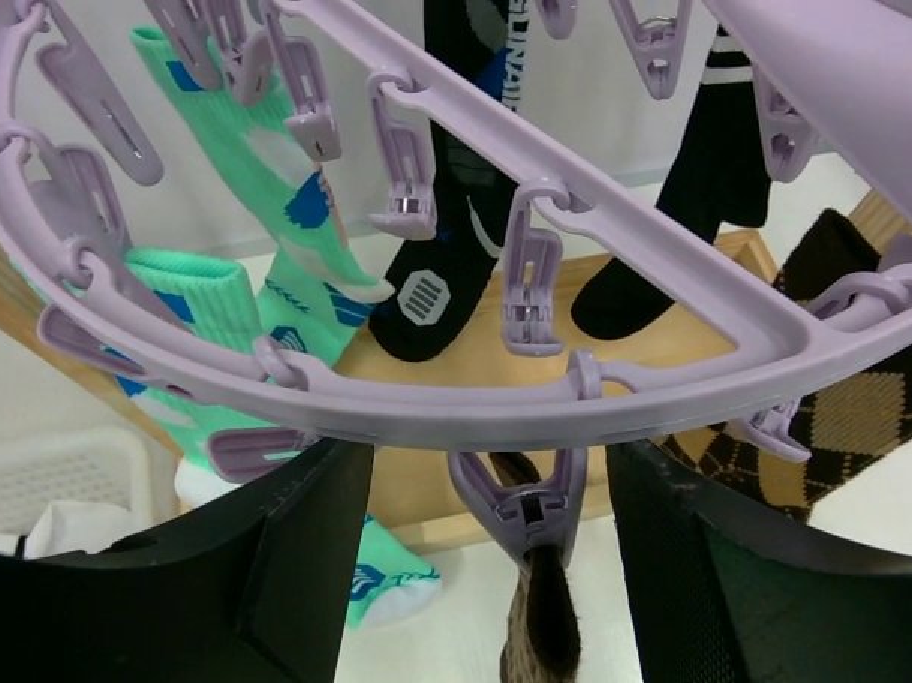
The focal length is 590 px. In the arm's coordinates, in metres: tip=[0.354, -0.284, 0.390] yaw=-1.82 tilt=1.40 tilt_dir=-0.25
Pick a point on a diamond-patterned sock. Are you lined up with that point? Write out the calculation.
Diamond-patterned sock: pixel (876, 406)
Going straight down, the gripper lands at: (471, 616)
Error right in the image ≈ 0.136 m
Error up in the image ≈ 0.029 m
Image right, in the arm's axes = (cos(yaw), sin(yaw)) = (cos(-1.82), sin(-1.82)) = (-0.247, -0.969)
Image up, in the arm's axes = (-sin(yaw), cos(yaw)) = (0.969, -0.247)
Move = error right × image right + error up × image up = 0.136 × (-0.247, -0.969) + 0.029 × (0.969, -0.247) = (-0.005, -0.139) m
Goal = tip + move = (0.354, -0.284) + (-0.005, -0.139) = (0.349, -0.423) m
Distance to move = √((-0.005)² + (-0.139)²) = 0.139 m
Lined up (within 0.02 m)? 0.139 ≥ 0.02, so no
